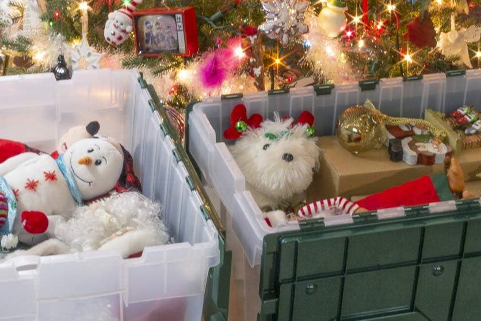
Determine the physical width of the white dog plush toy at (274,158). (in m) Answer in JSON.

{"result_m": 0.13}

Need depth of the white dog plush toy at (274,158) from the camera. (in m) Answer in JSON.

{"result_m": 2.34}

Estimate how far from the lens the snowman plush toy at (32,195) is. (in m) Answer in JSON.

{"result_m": 2.32}

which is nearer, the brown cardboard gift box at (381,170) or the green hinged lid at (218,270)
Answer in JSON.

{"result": "green hinged lid"}

